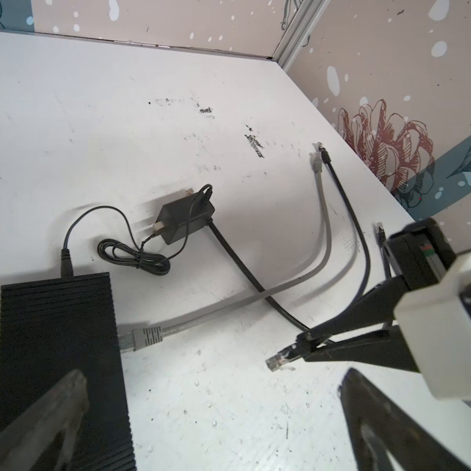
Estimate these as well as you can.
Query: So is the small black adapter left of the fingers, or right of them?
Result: Hmm, left.
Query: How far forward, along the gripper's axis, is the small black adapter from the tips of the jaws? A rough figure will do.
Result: About 16 cm along the axis.
